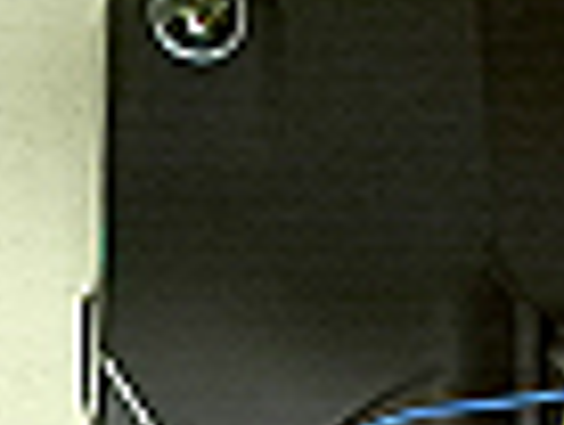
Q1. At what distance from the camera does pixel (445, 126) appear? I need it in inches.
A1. Maybe 17.7 in.

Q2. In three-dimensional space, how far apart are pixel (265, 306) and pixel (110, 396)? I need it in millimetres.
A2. roughly 97 mm

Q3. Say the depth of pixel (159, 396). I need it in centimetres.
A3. Close to 41.2 cm.

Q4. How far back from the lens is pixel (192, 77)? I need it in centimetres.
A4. It's 44.9 cm away.

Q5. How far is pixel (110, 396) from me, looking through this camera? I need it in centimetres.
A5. 41.2 cm or so.

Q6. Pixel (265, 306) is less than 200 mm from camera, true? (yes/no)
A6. No

